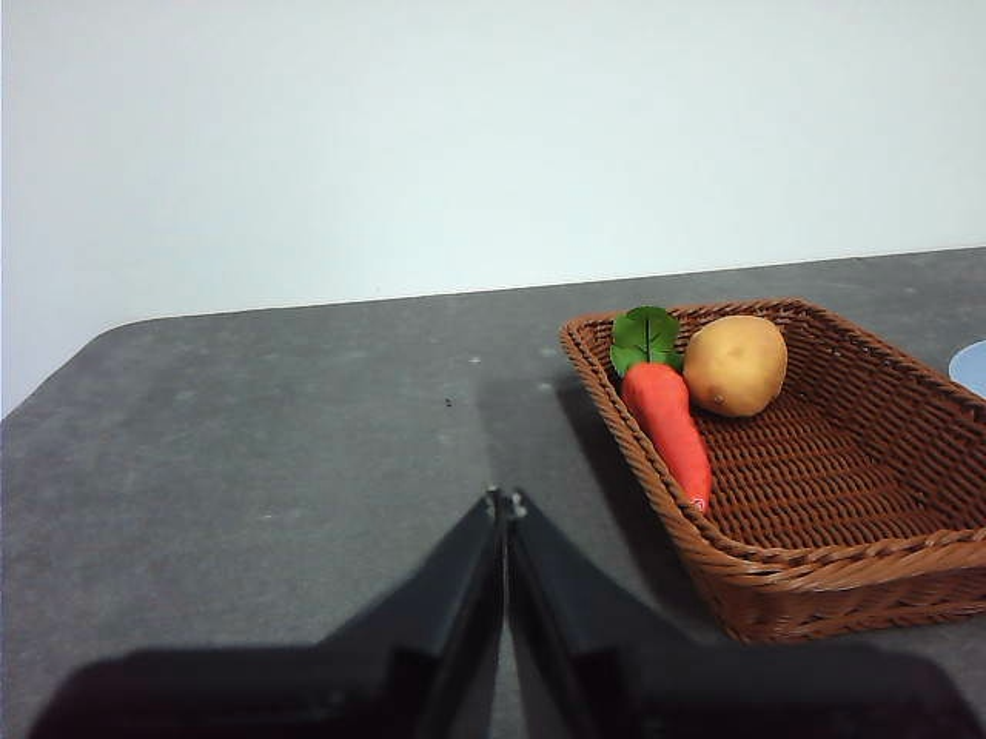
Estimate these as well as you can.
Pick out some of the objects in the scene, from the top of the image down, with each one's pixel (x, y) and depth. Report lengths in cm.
yellow potato: [735, 365]; 43.6 cm
red carrot with leaves: [653, 390]; 43.2 cm
brown wicker basket: [855, 499]; 37.7 cm

